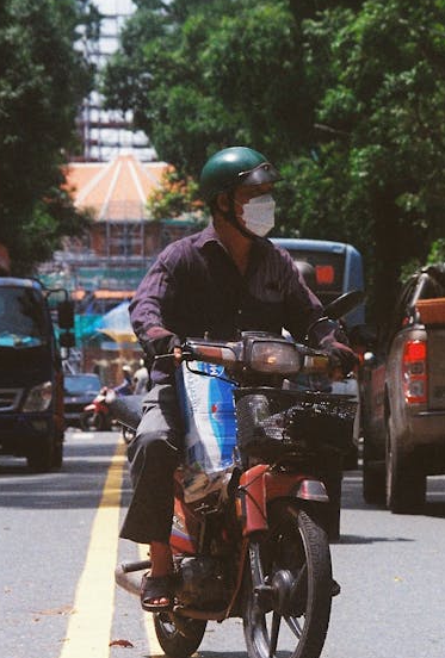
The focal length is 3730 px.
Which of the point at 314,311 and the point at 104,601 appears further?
the point at 104,601

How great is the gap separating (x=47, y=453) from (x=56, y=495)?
323 inches

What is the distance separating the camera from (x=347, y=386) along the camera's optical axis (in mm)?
32672

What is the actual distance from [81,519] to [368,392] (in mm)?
5251

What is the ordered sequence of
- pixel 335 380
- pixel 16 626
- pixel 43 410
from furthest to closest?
pixel 43 410 → pixel 16 626 → pixel 335 380

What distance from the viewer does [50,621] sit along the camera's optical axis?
1520 cm

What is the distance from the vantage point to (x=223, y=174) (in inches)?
461

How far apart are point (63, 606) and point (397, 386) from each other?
1061 cm

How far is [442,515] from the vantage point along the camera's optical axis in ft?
86.7

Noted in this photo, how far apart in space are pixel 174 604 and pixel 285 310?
1.10 metres

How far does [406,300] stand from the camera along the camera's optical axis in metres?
28.1

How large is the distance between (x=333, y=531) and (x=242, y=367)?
642mm

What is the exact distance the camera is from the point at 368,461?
97.0 ft

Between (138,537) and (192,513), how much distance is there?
0.22m

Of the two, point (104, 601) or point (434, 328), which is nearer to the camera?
point (104, 601)

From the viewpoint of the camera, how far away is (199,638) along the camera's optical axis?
13.0 meters

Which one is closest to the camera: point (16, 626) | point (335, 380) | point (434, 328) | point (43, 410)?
point (335, 380)

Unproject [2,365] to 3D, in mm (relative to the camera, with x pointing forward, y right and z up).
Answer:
(39514, -2324, -385)

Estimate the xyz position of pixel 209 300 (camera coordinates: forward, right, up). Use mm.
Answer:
(12233, -43, 92)

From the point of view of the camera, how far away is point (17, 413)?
1520 inches

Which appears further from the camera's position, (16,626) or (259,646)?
(16,626)

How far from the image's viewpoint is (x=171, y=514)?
12414 mm

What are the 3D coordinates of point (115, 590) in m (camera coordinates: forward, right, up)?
(17.32, -0.50, -1.22)
